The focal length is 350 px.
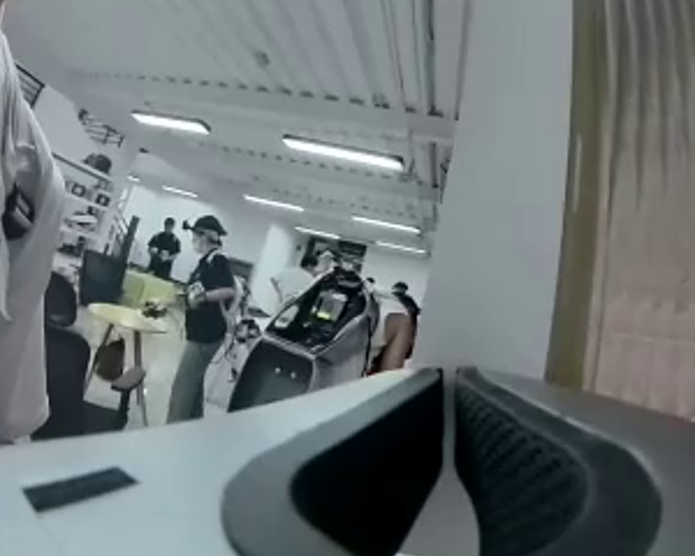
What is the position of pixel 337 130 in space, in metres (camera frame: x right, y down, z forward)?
(-0.143, -1.374, 3.182)

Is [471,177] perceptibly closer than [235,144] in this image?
Yes

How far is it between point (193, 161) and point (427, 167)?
2.81 meters

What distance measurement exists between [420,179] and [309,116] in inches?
49.83

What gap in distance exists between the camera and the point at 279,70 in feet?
9.07

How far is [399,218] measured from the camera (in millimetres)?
3940

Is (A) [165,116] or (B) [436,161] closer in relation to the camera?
(B) [436,161]

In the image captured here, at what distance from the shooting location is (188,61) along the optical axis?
3007mm

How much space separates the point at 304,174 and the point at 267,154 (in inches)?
19.42

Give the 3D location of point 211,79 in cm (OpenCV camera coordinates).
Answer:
(-148.8, -192.4, 327.7)

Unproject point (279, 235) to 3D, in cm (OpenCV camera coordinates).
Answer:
(-80.2, -48.1, 418.8)

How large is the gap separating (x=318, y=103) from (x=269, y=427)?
338.4 centimetres

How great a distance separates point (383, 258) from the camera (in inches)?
161.89

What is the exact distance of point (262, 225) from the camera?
4.21 meters

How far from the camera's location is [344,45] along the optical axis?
2.17 m

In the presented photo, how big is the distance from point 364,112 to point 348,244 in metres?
1.63

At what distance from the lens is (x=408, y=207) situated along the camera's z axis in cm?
380.3

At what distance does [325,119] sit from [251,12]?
45.27 inches

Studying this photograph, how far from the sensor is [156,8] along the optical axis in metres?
2.29

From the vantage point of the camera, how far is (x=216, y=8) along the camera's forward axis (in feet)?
6.99

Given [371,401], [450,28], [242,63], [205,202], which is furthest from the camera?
[205,202]

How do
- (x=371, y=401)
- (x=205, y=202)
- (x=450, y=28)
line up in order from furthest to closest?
(x=205, y=202)
(x=450, y=28)
(x=371, y=401)

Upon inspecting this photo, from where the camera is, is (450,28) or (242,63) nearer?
(450,28)
